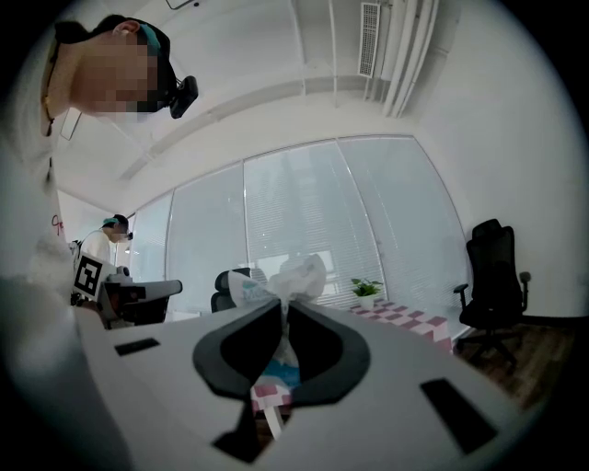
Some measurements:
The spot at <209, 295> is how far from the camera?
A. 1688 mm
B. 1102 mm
B.
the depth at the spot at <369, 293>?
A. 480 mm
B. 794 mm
B.
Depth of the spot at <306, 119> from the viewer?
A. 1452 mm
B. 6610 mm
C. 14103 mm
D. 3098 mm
A.
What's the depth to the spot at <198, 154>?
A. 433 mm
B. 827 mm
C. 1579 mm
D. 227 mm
C.
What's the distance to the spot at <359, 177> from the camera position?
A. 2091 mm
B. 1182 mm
B.
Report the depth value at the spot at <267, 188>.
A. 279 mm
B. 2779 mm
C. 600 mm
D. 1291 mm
D.
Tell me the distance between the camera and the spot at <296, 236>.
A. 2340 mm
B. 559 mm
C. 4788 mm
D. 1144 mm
D.
